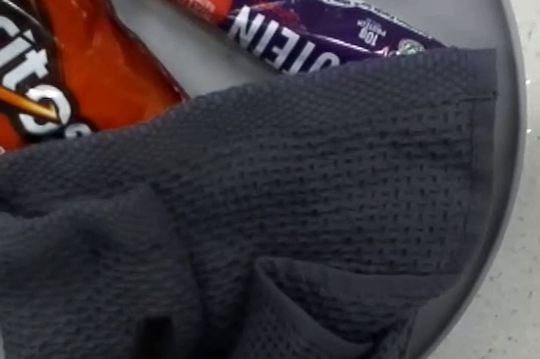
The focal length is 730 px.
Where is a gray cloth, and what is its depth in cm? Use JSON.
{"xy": [270, 216], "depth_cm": 25.2}
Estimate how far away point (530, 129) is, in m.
0.276
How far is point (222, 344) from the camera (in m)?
0.277
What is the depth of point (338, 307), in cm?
25.2
